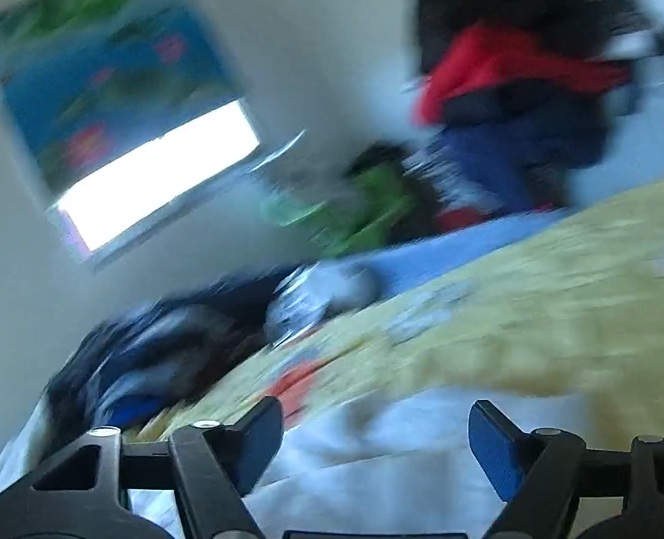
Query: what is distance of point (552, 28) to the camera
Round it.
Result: 1.2 meters
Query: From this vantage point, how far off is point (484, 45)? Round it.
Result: 1.2 meters
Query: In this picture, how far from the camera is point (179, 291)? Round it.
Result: 2.1 meters
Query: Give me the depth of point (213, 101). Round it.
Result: 2.4 meters
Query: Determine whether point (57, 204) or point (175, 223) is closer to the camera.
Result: point (57, 204)
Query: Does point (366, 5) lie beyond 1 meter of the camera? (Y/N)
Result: Y
